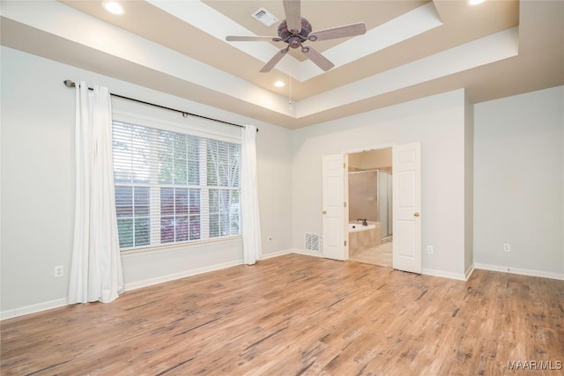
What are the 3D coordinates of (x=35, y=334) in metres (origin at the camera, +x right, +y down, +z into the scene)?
(-2.27, 1.35, 2.36)

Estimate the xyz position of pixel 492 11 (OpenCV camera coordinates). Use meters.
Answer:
(2.18, -1.84, 2.66)

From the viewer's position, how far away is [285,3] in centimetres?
194

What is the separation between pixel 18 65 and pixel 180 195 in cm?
230

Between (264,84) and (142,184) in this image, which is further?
(264,84)

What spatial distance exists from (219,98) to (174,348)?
3.42 metres

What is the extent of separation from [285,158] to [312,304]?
11.6ft

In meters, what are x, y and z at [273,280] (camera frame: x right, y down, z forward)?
(-0.13, 1.39, 3.86)

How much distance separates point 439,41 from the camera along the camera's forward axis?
3164mm

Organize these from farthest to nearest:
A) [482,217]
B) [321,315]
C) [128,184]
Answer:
[482,217]
[128,184]
[321,315]

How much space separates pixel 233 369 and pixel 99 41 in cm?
345

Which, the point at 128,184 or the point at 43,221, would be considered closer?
the point at 43,221

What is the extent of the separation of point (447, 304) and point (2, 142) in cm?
515

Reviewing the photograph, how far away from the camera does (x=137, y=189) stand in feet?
11.8

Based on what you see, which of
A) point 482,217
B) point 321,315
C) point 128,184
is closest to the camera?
point 321,315

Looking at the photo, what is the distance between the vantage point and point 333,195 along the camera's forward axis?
5230 mm

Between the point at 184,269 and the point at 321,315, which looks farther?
the point at 184,269

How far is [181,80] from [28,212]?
2.34m

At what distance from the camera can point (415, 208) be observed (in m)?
4.15

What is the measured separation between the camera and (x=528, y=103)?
397 centimetres

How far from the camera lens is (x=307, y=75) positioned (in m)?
4.19

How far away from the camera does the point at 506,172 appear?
13.6ft

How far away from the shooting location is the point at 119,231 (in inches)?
134
